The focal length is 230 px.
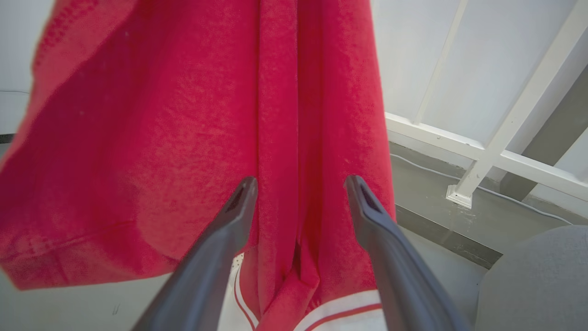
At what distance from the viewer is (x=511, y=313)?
335 mm
